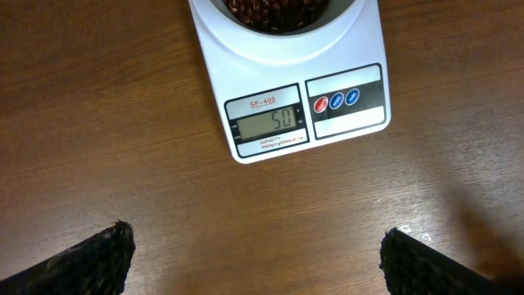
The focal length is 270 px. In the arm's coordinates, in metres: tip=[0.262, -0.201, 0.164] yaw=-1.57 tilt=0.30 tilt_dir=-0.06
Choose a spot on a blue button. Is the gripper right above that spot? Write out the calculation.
Blue button: at (354, 94)
Going straight down, the gripper lands at: (258, 158)
Gap right in the image ≈ 0.085 m
Gap up in the image ≈ 0.059 m
Image right, in the arm's axes = (cos(yaw), sin(yaw)) = (cos(-1.57), sin(-1.57)) = (0.001, -1.000)
Image up, in the arm's axes = (-sin(yaw), cos(yaw)) = (1.000, 0.001)
Move = gap right · image right + gap up · image up = 0.085 · (0.001, -1.000) + 0.059 · (1.000, 0.001) = (0.059, -0.085) m
New position = tip + move = (0.262, -0.201) + (0.059, -0.085) = (0.321, -0.286) m
Length of the move = √(0.059² + (-0.085)²) = 0.103 m
Lined up (within 0.02 m)? 0.103 ≥ 0.02, so no
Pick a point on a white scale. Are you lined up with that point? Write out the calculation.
White scale: at (300, 85)
Going straight down, the gripper lands at: (258, 158)
Gap right in the image ≈ 0.037 m
Gap up in the image ≈ 0.066 m
Image right, in the arm's axes = (cos(yaw), sin(yaw)) = (cos(-1.57), sin(-1.57)) = (0.001, -1.000)
Image up, in the arm's axes = (-sin(yaw), cos(yaw)) = (1.000, 0.001)
Move = gap right · image right + gap up · image up = 0.037 · (0.001, -1.000) + 0.066 · (1.000, 0.001) = (0.066, -0.037) m
New position = tip + move = (0.262, -0.201) + (0.066, -0.037) = (0.328, -0.238) m
Length of the move = √(0.066² + (-0.037)²) = 0.076 m
Lined up (within 0.02 m)? 0.076 ≥ 0.02, so no
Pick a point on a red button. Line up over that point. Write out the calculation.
Red button: at (321, 103)
Going straight down, the gripper lands at: (258, 158)
Gap right in the image ≈ 0.056 m
Gap up in the image ≈ 0.051 m
Image right, in the arm's axes = (cos(yaw), sin(yaw)) = (cos(-1.57), sin(-1.57)) = (0.001, -1.000)
Image up, in the arm's axes = (-sin(yaw), cos(yaw)) = (1.000, 0.001)
Move = gap right · image right + gap up · image up = 0.056 · (0.001, -1.000) + 0.051 · (1.000, 0.001) = (0.051, -0.056) m
New position = tip + move = (0.262, -0.201) + (0.051, -0.056) = (0.313, -0.257) m
Length of the move = √(0.051² + (-0.056)²) = 0.076 m
Lined up already (within 0.02 m)? 0.076 ≥ 0.02, so no
